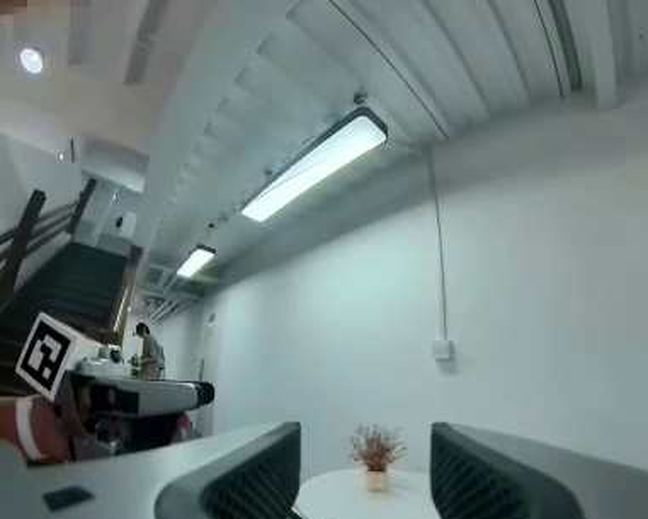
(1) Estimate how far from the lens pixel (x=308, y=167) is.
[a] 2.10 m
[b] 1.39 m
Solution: b
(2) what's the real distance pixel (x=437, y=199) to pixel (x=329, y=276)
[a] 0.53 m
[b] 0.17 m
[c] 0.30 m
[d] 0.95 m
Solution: d
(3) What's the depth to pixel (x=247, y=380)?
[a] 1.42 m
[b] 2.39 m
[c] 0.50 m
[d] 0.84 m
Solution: b
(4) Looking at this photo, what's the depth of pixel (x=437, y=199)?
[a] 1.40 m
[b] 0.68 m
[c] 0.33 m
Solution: a
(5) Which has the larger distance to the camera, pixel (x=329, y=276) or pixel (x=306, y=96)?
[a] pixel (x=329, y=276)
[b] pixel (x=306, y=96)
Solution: a
